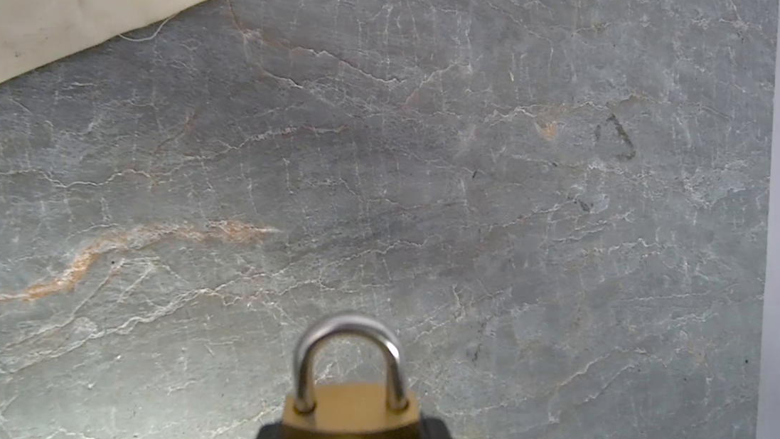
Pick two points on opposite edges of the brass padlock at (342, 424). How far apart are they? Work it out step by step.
Physical size ≈ 2.4 cm
Opposite edges: (282, 420), (418, 429)
Size in the image = √((418 - 282)² + (429 - 420)²) = 136 px
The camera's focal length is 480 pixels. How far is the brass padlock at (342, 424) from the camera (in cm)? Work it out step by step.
Distance from the camera = focal length · physical size / size in the image = 480 · 2.4 / 136 = 8.5 cm
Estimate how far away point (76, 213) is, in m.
0.23
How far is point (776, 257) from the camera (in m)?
0.48
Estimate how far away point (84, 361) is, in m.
0.23
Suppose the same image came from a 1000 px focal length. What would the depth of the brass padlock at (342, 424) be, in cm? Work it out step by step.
Distance from the camera = focal length · physical size / size in the image = 1000 · 2.4 / 136 = 17.6 cm
